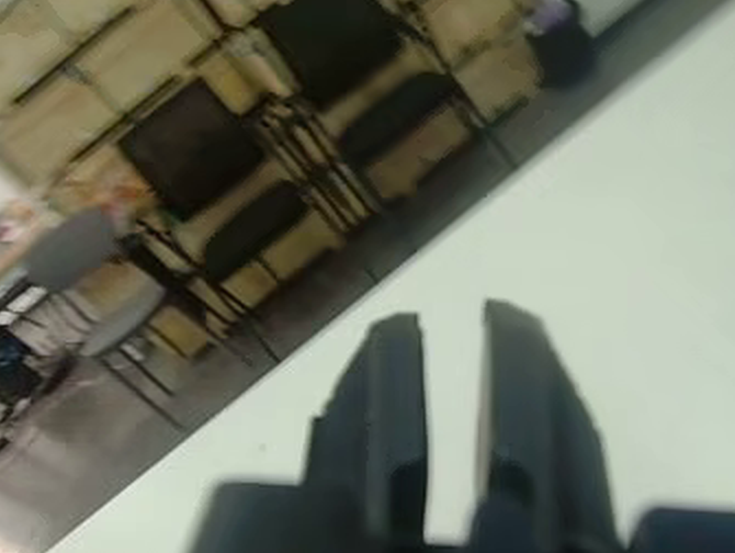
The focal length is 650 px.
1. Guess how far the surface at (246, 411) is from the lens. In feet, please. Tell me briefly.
2.0 feet from the camera.
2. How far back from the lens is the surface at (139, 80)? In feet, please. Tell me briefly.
It's 8.4 feet away.
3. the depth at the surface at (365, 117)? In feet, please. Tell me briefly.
Close to 7.7 feet.
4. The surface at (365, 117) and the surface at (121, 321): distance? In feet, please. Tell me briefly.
They're about 3.5 feet apart.
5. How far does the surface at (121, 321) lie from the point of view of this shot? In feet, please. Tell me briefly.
It's roughly 7.2 feet from the lens.
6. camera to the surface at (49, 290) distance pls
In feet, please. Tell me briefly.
Looks like 7.6 feet.
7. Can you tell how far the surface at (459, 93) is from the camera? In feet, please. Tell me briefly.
Its depth is about 7.3 feet.
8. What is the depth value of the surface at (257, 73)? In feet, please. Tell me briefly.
Roughly 8.4 feet.
